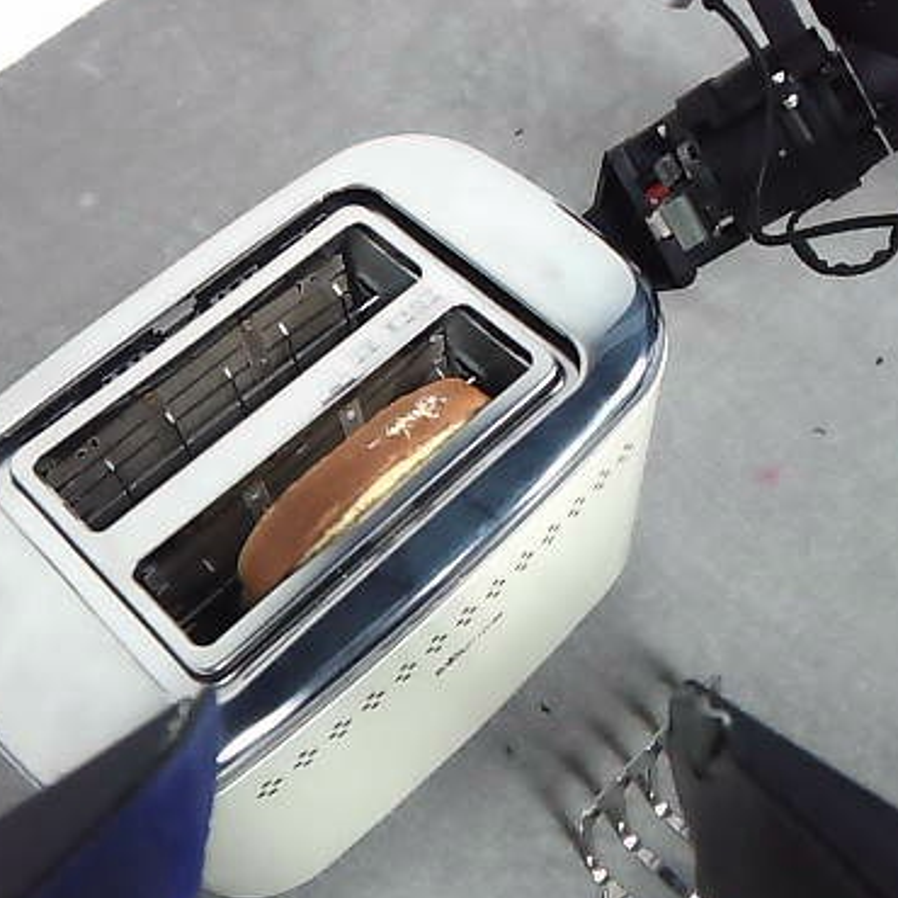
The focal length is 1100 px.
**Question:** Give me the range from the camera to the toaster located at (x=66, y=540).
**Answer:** 34.0 cm

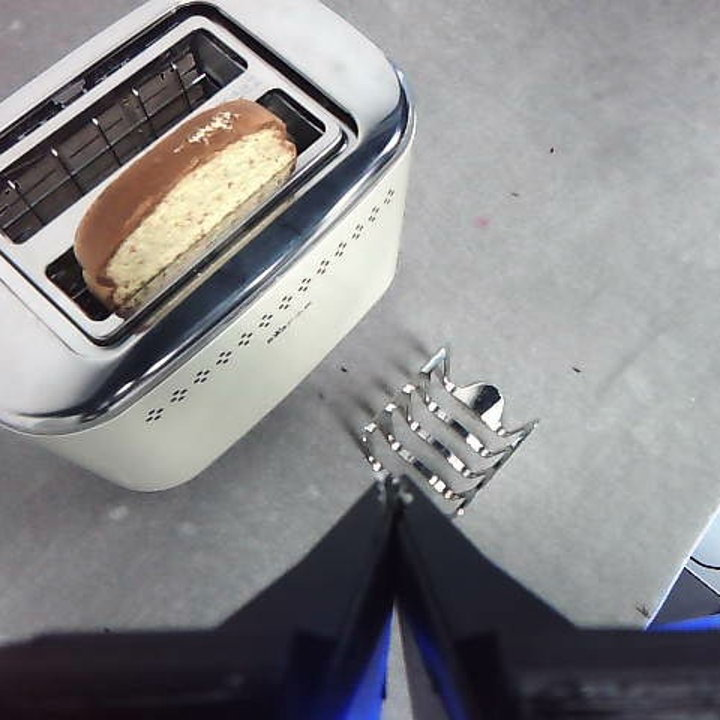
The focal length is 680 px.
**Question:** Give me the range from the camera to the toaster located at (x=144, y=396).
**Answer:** 29.3 cm

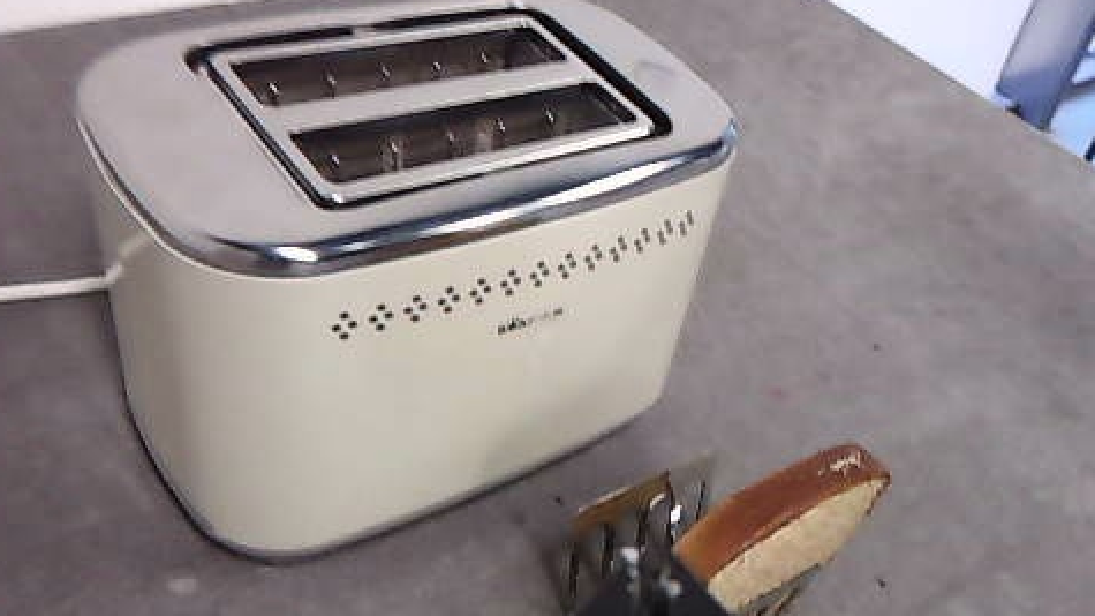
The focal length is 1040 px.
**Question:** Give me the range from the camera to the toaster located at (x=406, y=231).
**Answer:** 35.5 cm

